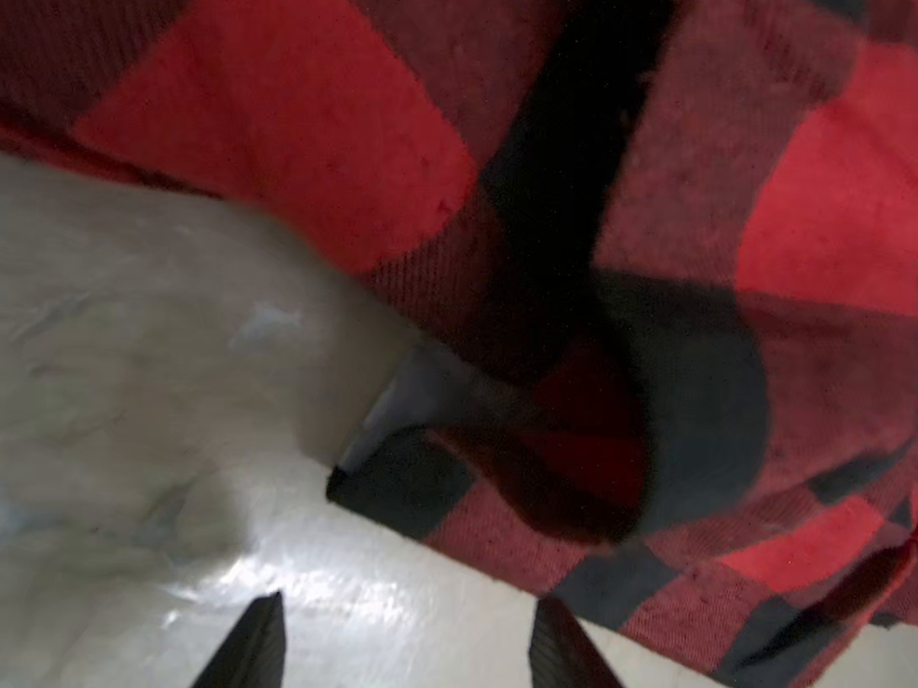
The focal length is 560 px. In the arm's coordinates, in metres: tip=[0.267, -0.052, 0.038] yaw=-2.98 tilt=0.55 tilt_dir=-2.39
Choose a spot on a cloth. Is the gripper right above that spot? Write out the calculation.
Cloth: at (824, 208)
Where the gripper would land: (344, 547)
Error right in the image ~ 0.056 m
Error up in the image ~ 0.065 m
Image right, in the arm's axes = (cos(yaw), sin(yaw)) = (cos(-2.98), sin(-2.98)) = (-0.987, -0.161)
Image up, in the arm's axes = (-sin(yaw), cos(yaw)) = (0.161, -0.987)
Move = error right * image right + error up * image up = 0.056 * (-0.987, -0.161) + 0.065 * (0.161, -0.987) = (-0.045, -0.073) m
Target = tip + move = (0.267, -0.052) + (-0.045, -0.073) = (0.222, -0.125) m
Distance to move = sqrt((-0.045)**2 + (-0.073)**2) = 0.086 m
Lined up (within 0.02 m)? 0.086 >= 0.02, so no
